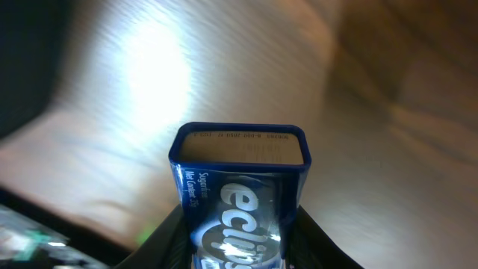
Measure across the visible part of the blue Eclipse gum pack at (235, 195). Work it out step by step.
Physical size ~ 3.5 cm
Edges: (179, 195), (299, 195)
Size in the image = 299 - 179 = 120 px
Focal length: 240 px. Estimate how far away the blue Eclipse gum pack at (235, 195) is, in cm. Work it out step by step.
Depth = focal length * physical size / size in the image = 240 * 3.5 / 120 = 7.0 cm
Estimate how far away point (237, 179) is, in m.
0.065
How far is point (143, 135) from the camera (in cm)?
23.0
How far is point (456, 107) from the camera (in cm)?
16.5
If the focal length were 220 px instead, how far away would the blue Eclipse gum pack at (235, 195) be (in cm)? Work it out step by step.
Depth = focal length * physical size / size in the image = 220 * 3.5 / 120 = 6.4 cm
